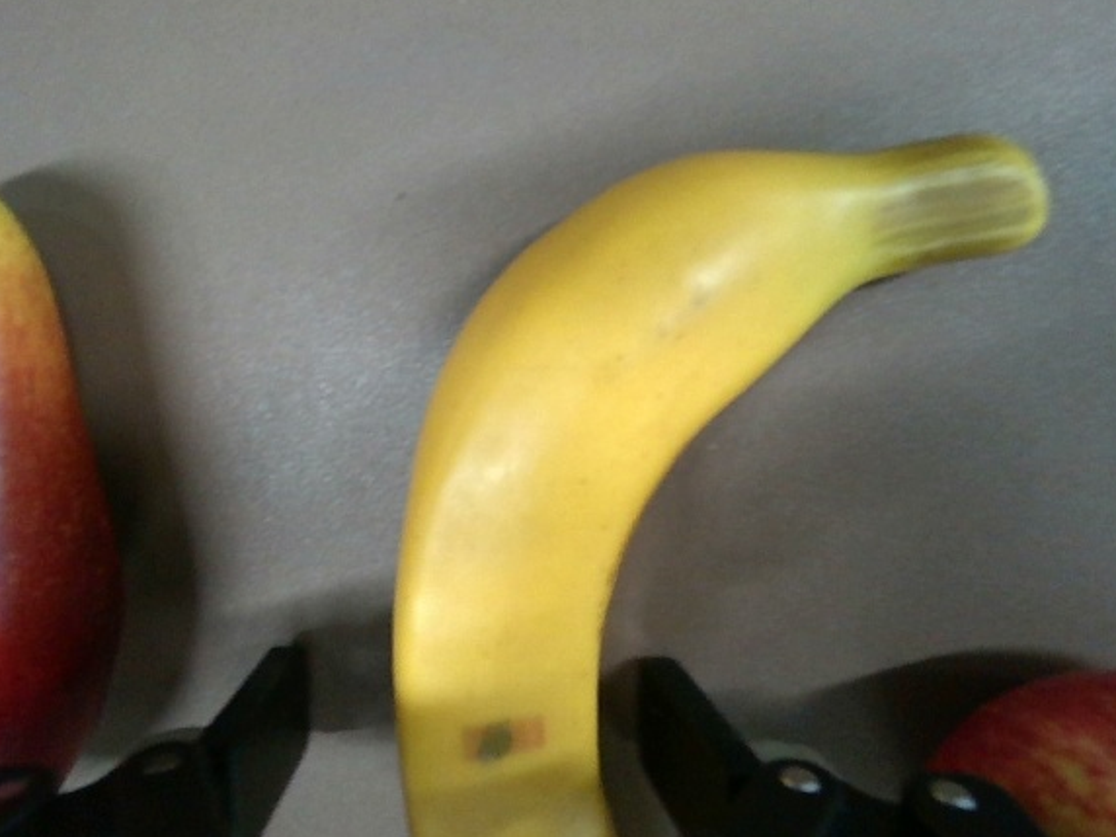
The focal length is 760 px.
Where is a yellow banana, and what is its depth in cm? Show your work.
Location: (558, 527)
Endpoints: (408, 810), (832, 155)
Size in pixels = √((832 - 408)² + (810 - 155)²) = 780 px
True size ≈ 11.1 cm
Distance from the camera = focal length × true size / size in pixels = 760 × 11.1 / 780 = 10.8 cm
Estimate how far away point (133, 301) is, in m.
0.145
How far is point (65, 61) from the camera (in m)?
0.140
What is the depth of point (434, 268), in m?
0.137
